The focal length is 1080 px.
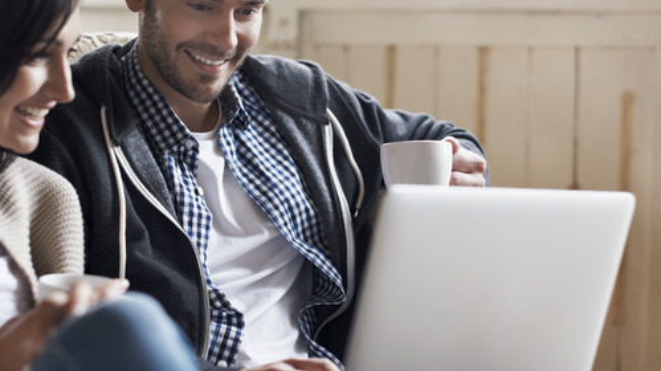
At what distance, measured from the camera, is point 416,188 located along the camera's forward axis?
39.5 inches

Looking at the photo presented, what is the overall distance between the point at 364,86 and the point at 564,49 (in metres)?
0.48

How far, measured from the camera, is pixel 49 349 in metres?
0.95

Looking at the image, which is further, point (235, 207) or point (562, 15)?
point (562, 15)

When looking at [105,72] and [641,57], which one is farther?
[641,57]

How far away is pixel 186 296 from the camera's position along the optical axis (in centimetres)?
154

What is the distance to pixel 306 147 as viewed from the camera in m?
1.80

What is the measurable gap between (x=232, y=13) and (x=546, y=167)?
1.13 metres

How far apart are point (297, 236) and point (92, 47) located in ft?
1.68

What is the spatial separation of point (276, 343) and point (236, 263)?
5.5 inches

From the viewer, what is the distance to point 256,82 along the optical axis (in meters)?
1.85

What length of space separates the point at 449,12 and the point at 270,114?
35.1 inches

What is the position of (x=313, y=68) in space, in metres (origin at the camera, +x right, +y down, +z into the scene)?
(-0.03, -0.21, 1.93)

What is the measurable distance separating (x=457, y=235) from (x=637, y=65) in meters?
1.62

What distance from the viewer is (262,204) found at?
170cm

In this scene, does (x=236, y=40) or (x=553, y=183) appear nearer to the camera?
(x=236, y=40)

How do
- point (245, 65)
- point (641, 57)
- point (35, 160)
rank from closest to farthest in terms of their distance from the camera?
point (35, 160)
point (245, 65)
point (641, 57)

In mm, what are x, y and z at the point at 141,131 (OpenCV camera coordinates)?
(-292, -83, 1663)

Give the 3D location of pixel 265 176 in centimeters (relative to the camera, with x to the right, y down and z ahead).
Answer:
(-10, -1, 173)

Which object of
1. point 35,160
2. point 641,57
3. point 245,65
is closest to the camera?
point 35,160

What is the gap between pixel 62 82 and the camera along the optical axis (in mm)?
1271

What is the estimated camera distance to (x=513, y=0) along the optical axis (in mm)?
2548

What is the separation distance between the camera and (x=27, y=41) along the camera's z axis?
1199 mm
